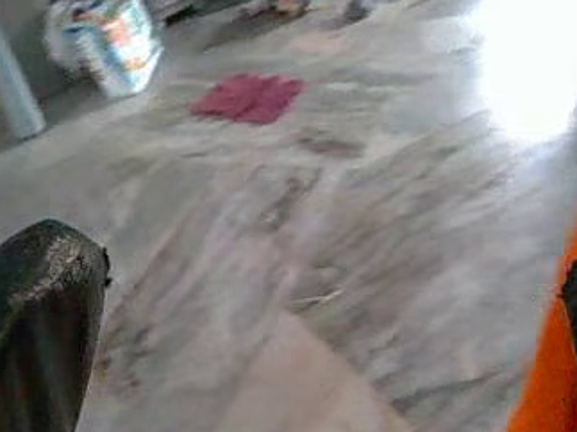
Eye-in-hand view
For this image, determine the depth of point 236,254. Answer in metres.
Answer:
1.36 metres.
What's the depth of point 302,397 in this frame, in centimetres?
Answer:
106 centimetres.
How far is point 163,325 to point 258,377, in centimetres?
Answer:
21 centimetres.
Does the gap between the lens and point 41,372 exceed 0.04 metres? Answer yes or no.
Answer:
Yes.
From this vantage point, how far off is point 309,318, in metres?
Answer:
1.19 metres.
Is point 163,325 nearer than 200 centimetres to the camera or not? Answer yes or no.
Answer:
Yes.
